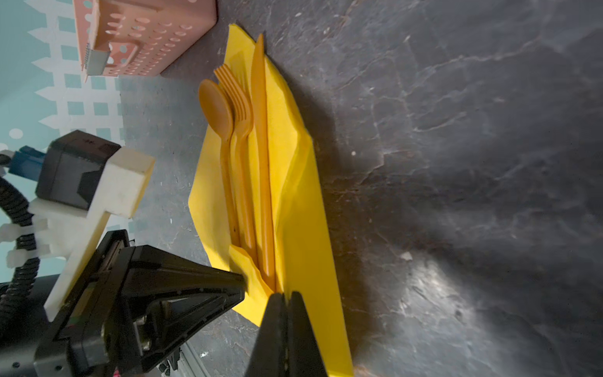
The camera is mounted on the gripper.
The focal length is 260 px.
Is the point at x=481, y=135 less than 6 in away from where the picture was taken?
yes
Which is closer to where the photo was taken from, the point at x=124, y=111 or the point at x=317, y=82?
the point at x=317, y=82
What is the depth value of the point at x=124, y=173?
5.3 in
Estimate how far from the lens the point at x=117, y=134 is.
25.6 in
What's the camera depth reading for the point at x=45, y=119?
21.7 in
